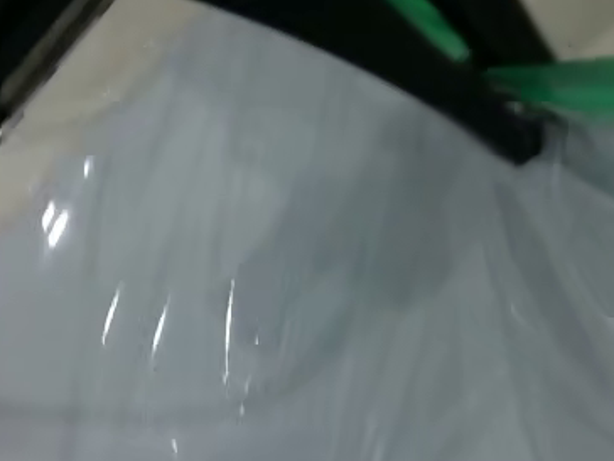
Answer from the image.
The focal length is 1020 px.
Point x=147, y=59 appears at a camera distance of 34 cm.
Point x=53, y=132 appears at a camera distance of 35 cm.
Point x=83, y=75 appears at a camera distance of 35 cm.
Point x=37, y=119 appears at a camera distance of 35 cm.
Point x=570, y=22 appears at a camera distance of 30 cm.
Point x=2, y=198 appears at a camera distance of 35 cm.
